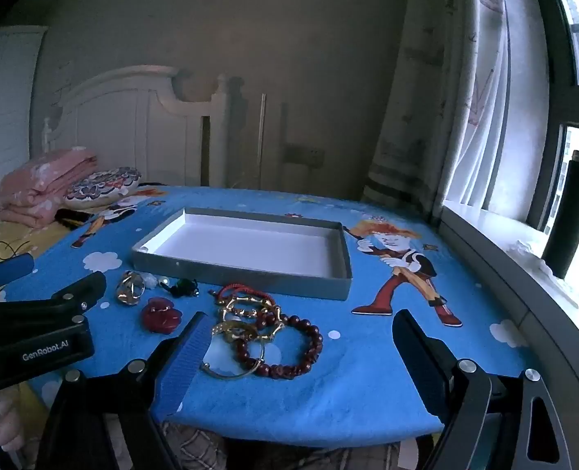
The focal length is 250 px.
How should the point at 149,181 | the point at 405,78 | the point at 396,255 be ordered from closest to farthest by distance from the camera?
the point at 396,255 → the point at 405,78 → the point at 149,181

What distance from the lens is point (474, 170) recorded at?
540 millimetres

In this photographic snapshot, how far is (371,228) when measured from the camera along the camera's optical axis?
1.686 feet

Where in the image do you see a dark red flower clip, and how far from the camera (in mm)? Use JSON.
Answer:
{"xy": [161, 315], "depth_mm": 219}

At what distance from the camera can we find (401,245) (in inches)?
17.96

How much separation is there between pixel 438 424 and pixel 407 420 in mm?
31

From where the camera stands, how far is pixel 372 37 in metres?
0.82

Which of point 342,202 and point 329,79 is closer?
point 342,202

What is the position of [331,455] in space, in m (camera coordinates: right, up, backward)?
(0.052, -0.294, -0.236)

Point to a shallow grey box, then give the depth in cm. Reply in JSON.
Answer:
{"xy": [240, 271], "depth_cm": 28.7}

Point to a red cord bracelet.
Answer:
(242, 293)

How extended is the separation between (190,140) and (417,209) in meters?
1.00

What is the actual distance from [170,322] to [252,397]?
107 millimetres

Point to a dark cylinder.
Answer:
(571, 212)

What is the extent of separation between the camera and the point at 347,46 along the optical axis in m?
0.86

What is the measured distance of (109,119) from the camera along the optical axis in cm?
101.7

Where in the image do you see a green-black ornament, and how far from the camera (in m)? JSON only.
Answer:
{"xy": [185, 287], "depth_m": 0.283}

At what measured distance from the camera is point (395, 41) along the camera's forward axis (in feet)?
2.65

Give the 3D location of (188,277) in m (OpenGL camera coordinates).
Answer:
(-0.130, -0.053, -0.302)

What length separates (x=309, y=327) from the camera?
243 millimetres

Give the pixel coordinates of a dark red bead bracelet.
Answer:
(297, 353)

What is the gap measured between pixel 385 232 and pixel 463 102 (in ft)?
1.22

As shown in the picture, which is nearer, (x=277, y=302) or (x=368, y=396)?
(x=368, y=396)
